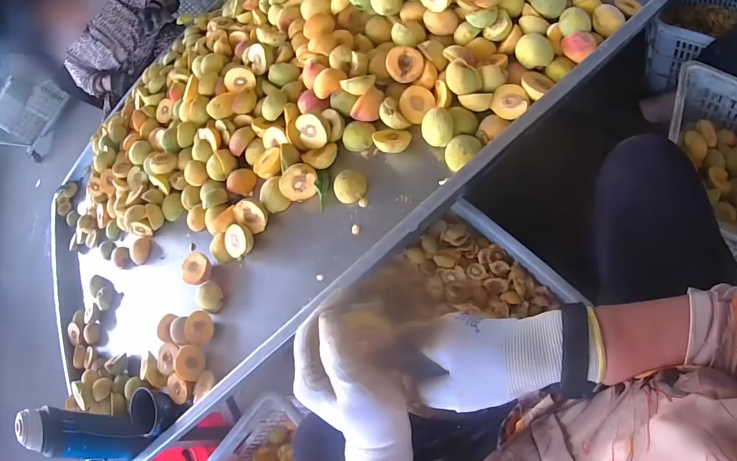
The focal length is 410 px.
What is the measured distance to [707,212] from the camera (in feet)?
1.205

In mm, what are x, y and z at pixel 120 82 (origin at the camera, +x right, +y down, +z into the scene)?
(-876, -525, 1191)

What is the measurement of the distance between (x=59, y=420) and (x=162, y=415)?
20.7 cm

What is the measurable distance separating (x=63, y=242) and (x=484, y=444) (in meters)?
1.349

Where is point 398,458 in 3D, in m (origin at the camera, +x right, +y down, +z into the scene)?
(0.023, 0.182, 0.293)

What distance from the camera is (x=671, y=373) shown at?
0.218 metres

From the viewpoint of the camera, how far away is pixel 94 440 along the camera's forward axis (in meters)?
0.561

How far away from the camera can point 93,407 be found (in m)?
0.713

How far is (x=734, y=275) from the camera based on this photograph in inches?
13.73

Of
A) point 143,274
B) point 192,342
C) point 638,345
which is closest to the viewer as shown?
point 638,345

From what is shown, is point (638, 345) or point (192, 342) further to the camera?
point (192, 342)

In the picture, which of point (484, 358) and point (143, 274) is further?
point (143, 274)

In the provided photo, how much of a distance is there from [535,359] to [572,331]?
34mm

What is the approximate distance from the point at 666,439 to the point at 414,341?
0.674 feet

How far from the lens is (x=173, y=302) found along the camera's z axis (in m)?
0.775

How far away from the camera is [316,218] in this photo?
687 mm

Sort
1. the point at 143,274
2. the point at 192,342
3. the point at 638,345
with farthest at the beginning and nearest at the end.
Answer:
1. the point at 143,274
2. the point at 192,342
3. the point at 638,345

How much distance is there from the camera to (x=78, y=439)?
0.532 m

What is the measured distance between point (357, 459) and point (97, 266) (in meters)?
0.991

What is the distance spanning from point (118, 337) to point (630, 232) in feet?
3.393

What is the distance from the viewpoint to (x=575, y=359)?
263 millimetres

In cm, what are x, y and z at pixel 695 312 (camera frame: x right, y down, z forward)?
(24.5, 5.9, 23.2)

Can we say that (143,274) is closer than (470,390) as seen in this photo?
No
